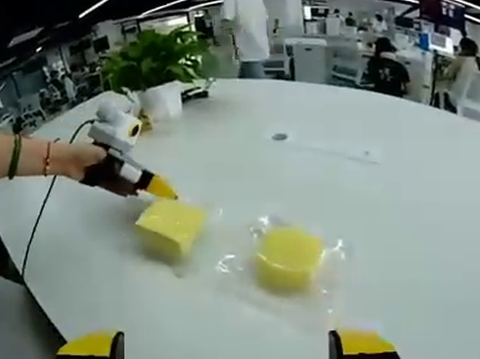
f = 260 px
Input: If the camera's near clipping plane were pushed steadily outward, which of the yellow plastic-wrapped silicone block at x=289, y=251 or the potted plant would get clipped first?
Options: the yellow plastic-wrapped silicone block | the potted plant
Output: the yellow plastic-wrapped silicone block
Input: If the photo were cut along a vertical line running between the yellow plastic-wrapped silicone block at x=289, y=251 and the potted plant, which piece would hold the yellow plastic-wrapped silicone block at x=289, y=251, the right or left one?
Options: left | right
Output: right
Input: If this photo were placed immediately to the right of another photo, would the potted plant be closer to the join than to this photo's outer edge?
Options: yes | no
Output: yes
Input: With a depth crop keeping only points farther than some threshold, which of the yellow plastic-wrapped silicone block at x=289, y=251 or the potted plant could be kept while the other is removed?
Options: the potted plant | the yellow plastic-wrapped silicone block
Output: the potted plant
